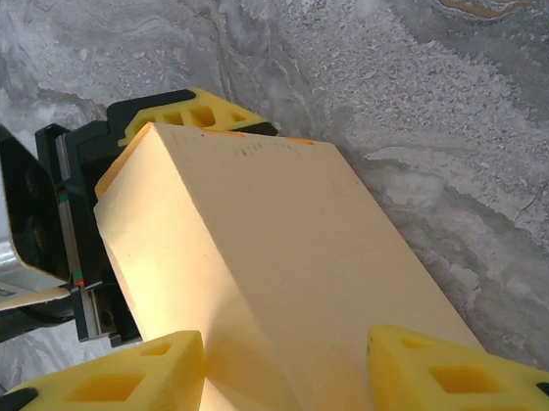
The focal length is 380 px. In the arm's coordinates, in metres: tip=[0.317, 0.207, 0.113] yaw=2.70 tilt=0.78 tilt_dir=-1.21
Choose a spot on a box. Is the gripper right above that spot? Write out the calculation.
Box: at (260, 248)
Going straight down, the gripper lands at: (285, 344)
Error right in the picture ≈ -0.010 m
Error up in the picture ≈ 0.023 m
Picture right, in the arm's axes = (cos(yaw), sin(yaw)) = (cos(2.70), sin(2.70)) = (-0.904, 0.427)
Picture up, in the arm's axes = (-sin(yaw), cos(yaw)) = (-0.427, -0.904)
Move = error right · picture right + error up · picture up = -0.010 · (-0.904, 0.427) + 0.023 · (-0.427, -0.904) = (-0.001, -0.025) m
New position = tip + move = (0.317, 0.207) + (-0.001, -0.025) = (0.316, 0.182) m
Distance to move = √((-0.001)² + (-0.025)²) = 0.025 m
Lined up (within 0.02 m)? 0.025 ≥ 0.02, so no
